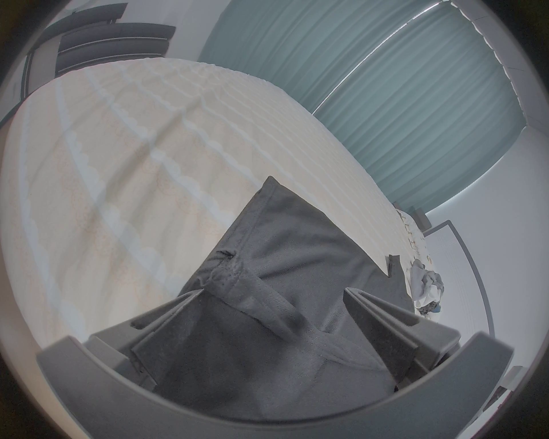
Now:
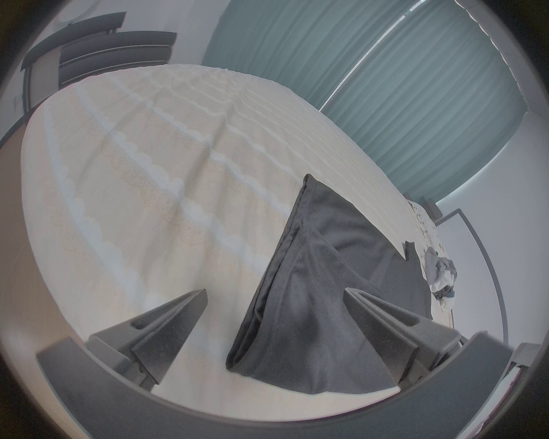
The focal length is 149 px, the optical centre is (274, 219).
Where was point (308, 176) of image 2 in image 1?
[269, 178]
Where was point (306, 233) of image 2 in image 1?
[245, 250]
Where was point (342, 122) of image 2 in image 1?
[335, 126]
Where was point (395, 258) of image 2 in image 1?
[373, 275]
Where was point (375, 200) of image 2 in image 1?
[359, 209]
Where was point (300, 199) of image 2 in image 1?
[250, 205]
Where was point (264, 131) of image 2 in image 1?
[229, 127]
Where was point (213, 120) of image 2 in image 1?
[169, 115]
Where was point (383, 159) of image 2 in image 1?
[374, 167]
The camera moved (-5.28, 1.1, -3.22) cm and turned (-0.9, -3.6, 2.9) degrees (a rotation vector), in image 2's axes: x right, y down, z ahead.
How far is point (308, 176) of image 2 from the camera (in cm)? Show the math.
Same point in image 1: (269, 178)
Lens distortion: small
Corrected for the turn = (269, 178) rotated by (0.9, 3.6, -2.9) degrees = (276, 176)
Shift in x = 276 - 308 = -32 px
Pixels from centre = 276 - 274 = 2 px
Depth = (focal length * move right - pixels from centre * move ahead) / shift = (149 * (-5.28) - 2 * (-3.22)) / (-32) = (-786.72 - (-6.44)) / (-32) = -780.28 / (-32) = 24.4 cm
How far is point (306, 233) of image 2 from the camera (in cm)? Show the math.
Same point in image 1: (245, 250)
Lens distortion: small
Corrected for the turn = (245, 250) rotated by (0.9, 3.6, -2.9) degrees = (256, 248)
Shift in x = 256 - 306 = -50 px
Pixels from centre = 256 - 274 = -18 px
Depth = (focal length * move right - pixels from centre * move ahead) / shift = (149 * (-5.28) - (-18) * (-3.22)) / (-50) = (-786.72 - 57.96) / (-50) = -844.68 / (-50) = 16.9 cm
